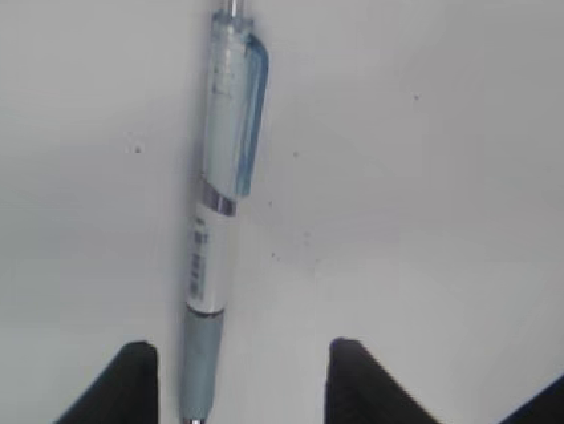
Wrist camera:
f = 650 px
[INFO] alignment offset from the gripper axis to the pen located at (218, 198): 0.2 inches left; 0.5 inches up
